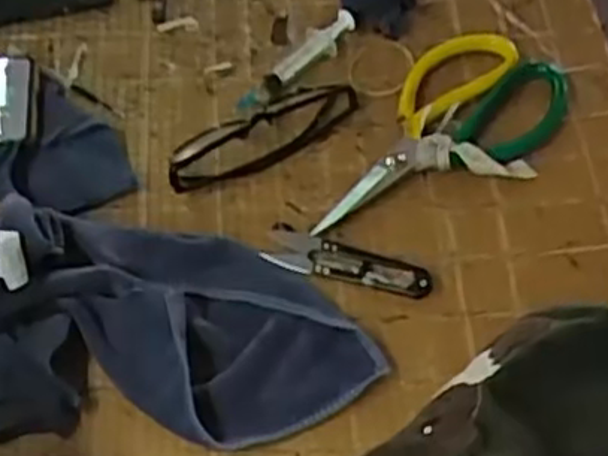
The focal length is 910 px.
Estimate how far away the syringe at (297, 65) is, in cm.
60.3
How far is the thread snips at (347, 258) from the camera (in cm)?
53.3
